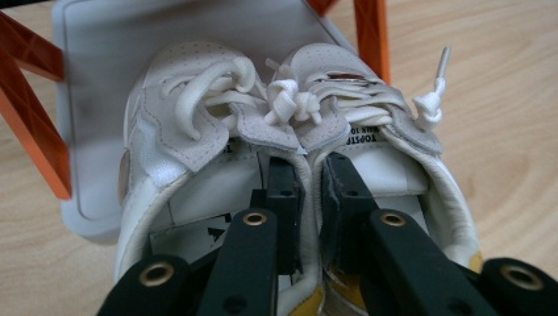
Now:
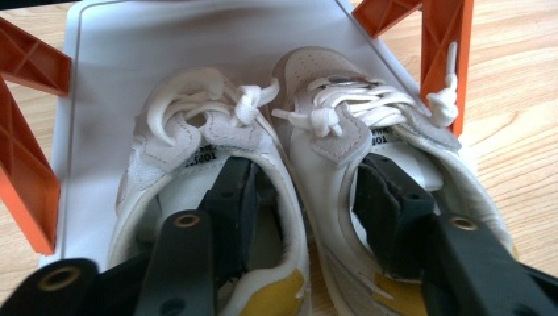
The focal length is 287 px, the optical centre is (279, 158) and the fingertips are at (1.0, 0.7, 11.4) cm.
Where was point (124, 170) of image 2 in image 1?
[121, 143]
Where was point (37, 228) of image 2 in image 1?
[58, 179]
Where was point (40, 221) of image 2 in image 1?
[58, 175]
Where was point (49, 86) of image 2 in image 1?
[49, 72]
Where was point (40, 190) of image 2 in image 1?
[54, 152]
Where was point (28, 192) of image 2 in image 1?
[47, 152]
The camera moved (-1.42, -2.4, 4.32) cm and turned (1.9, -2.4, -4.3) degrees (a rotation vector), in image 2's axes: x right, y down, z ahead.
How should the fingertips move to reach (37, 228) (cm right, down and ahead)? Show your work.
Match in image 1: (58, 179)
Lens distortion: small
With the camera's turn undone = (58, 179) rotated by (-1.9, 2.4, 4.3) degrees = (75, 172)
Shift in y = 172 - 228 = -56 px
Pixels from centre = 172 - 158 = 14 px
Depth = (focal length * move down - pixels from centre * move ahead) / shift = (287 * (-2.4) - 14 * 4.32) / (-56) = (-688.8 - 60.48) / (-56) = -749.28 / (-56) = 13.4 cm
Right of the camera = (x - centre x) * depth / focal length = (37 - 279) * 13.4 / 287 = -11.3 cm
Down from the camera = (y - centre y) * depth / focal length = (228 - 158) * 13.4 / 287 = 3.3 cm
Offset = (right, down, depth) - fingertips = (-11.3, 3.3, 13.4) - (1.0, 0.7, 11.4) = (-12.3, 2.6, 2.0) cm
Would the fingertips close on that exact spot? no
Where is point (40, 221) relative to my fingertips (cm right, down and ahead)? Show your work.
Match in image 1: (58, 175)
Lens distortion: small
With the camera's turn undone = (58, 175) rotated by (-1.9, 2.4, 4.3) degrees = (75, 168)
Shift in y = 168 - 221 = -53 px
Pixels from centre = 168 - 158 = 10 px
Depth = (focal length * move down - pixels from centre * move ahead) / shift = (287 * (-2.4) - 10 * 4.32) / (-53) = (-688.8 - 43.2) / (-53) = -732 / (-53) = 13.8 cm
Right of the camera = (x - centre x) * depth / focal length = (40 - 279) * 13.8 / 287 = -11.5 cm
Down from the camera = (y - centre y) * depth / focal length = (221 - 158) * 13.8 / 287 = 3.0 cm
Offset = (right, down, depth) - fingertips = (-11.5, 3.0, 13.8) - (1.0, 0.7, 11.4) = (-12.5, 2.3, 2.4) cm
Would the fingertips close on that exact spot? no
